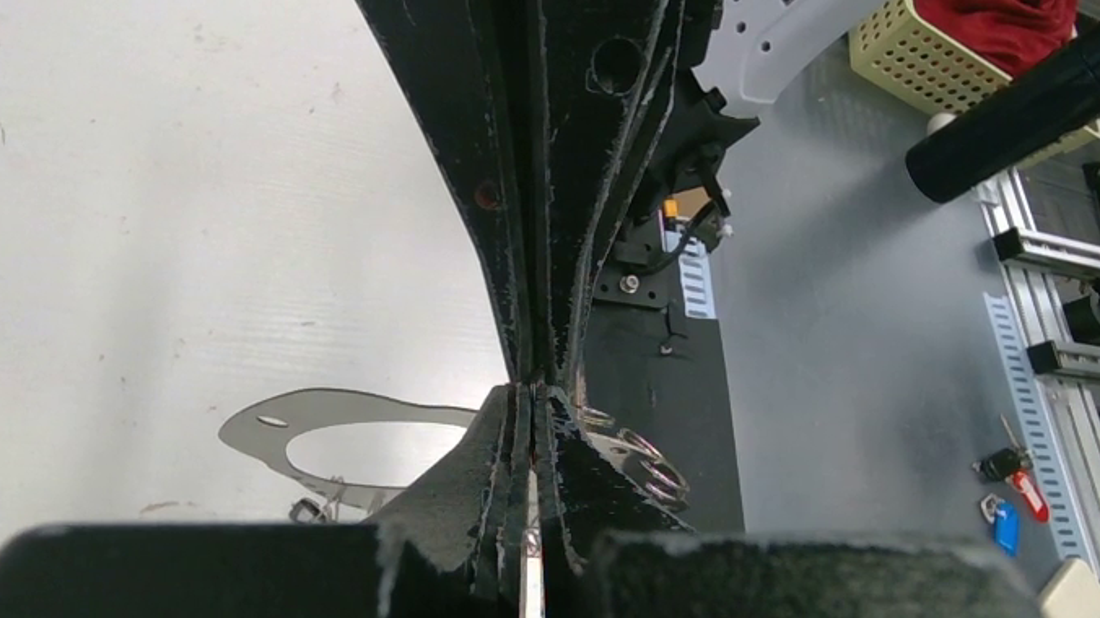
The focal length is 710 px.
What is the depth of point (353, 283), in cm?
44.9
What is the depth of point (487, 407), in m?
0.127
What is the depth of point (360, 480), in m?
0.405
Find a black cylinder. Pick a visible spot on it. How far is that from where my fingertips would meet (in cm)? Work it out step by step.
Where the fingertips would meet: pixel (535, 402), depth ≈ 14.9 cm
Black cylinder: pixel (1038, 96), depth ≈ 62.1 cm
Ahead = object depth − fingertip depth = 62.1 − 14.9 = 47.2 cm
Right of the fingertips ≈ 44.4 cm
Down from the fingertips ≈ -21.2 cm
Straight-line distance = √(ahead² + right² + down²) = √(47.2² + 44.4² + (-21.2)²) = 68.2 cm
